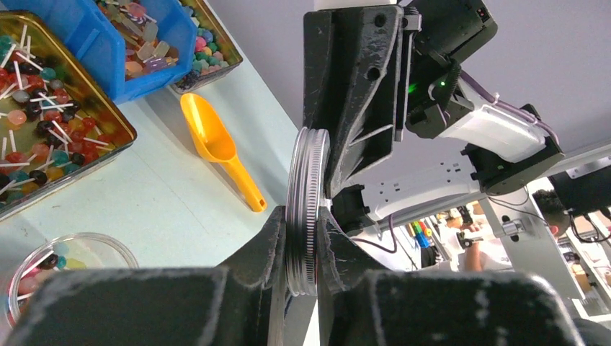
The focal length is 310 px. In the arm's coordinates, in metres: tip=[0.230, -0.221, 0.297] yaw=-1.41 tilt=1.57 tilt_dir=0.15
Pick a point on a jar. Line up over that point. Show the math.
Jar: at (92, 250)
Going straight down, the gripper lands at: (74, 316)
Error right in the picture ≈ -0.011 m (as if seen from straight overhead; perspective puts the point's pixel right of the landing spot)
Error up in the picture ≈ 0.065 m
Picture right, in the arm's axes = (cos(yaw), sin(yaw)) = (cos(-1.41), sin(-1.41)) = (0.160, -0.987)
Picture up, in the arm's axes = (-sin(yaw), cos(yaw)) = (0.987, 0.160)
Move = error right · picture right + error up · picture up = -0.011 · (0.160, -0.987) + 0.065 · (0.987, 0.160) = (0.062, 0.021) m
Target = tip + move = (0.230, -0.221) + (0.062, 0.021) = (0.292, -0.200) m
Length of the move = √(0.062² + 0.021²) = 0.065 m
Lined up already (within 0.02 m)? 0.065 ≥ 0.02, so no
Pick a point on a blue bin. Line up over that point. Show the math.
Blue bin: at (75, 19)
Going straight down, the gripper lands at: (74, 316)
Error right in the picture ≈ -0.141 m
Error up in the picture ≈ 0.259 m
Picture right, in the arm's axes = (cos(yaw), sin(yaw)) = (cos(-1.41), sin(-1.41)) = (0.160, -0.987)
Picture up, in the arm's axes = (-sin(yaw), cos(yaw)) = (0.987, 0.160)
Move = error right · picture right + error up · picture up = -0.141 · (0.160, -0.987) + 0.259 · (0.987, 0.160) = (0.233, 0.181) m
Target = tip + move = (0.230, -0.221) + (0.233, 0.181) = (0.463, -0.040) m
Length of the move = √(0.233² + 0.181²) = 0.295 m
Lined up already (within 0.02 m)? 0.295 ≥ 0.02, so no
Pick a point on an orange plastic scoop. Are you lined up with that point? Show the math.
Orange plastic scoop: at (212, 140)
Going straight down, the gripper lands at: (74, 316)
Error right in the picture ≈ 0.082 m
Error up in the picture ≈ 0.288 m
Picture right, in the arm's axes = (cos(yaw), sin(yaw)) = (cos(-1.41), sin(-1.41)) = (0.160, -0.987)
Picture up, in the arm's axes = (-sin(yaw), cos(yaw)) = (0.987, 0.160)
Move = error right · picture right + error up · picture up = 0.082 · (0.160, -0.987) + 0.288 · (0.987, 0.160) = (0.297, -0.035) m
Target = tip + move = (0.230, -0.221) + (0.297, -0.035) = (0.527, -0.256) m
Length of the move = √(0.297² + (-0.035)²) = 0.299 m
Lined up (within 0.02 m)? 0.299 ≥ 0.02, so no
